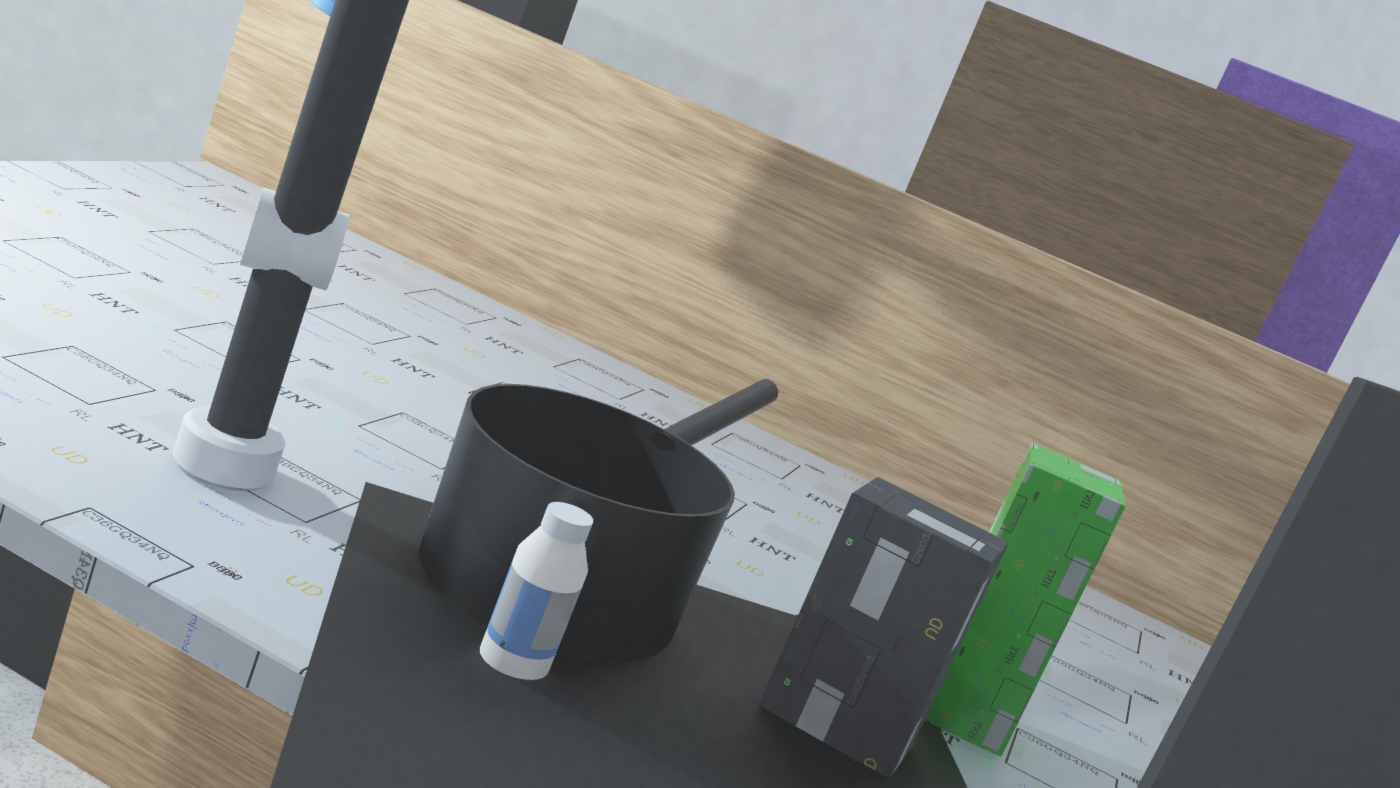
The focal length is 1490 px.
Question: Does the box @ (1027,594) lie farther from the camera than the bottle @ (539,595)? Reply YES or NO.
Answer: YES

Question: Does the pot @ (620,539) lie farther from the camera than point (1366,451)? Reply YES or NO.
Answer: YES

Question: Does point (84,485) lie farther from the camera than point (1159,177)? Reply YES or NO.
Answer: NO

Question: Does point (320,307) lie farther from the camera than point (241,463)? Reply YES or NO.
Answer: YES

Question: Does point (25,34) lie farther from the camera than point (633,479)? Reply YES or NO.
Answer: YES

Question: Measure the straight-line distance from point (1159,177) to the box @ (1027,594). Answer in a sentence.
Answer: The estimated distance from the box @ (1027,594) to point (1159,177) is 212.8 cm.

